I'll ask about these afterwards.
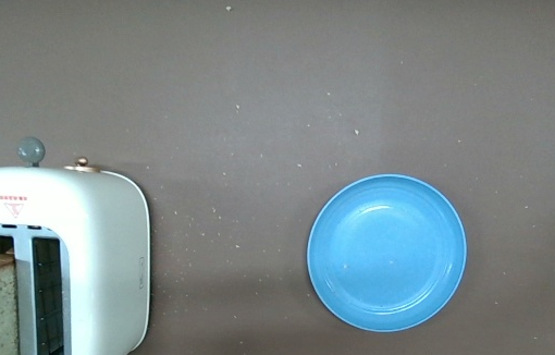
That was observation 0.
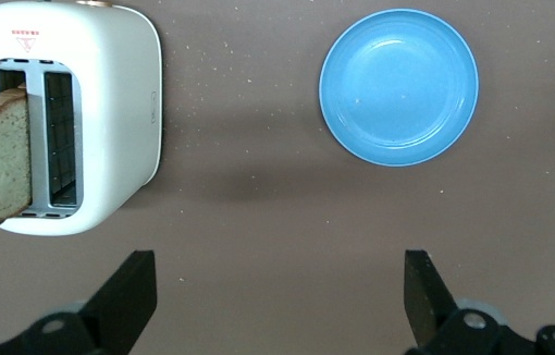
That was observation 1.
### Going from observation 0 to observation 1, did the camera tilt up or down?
down

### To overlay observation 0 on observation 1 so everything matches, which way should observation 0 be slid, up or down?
up

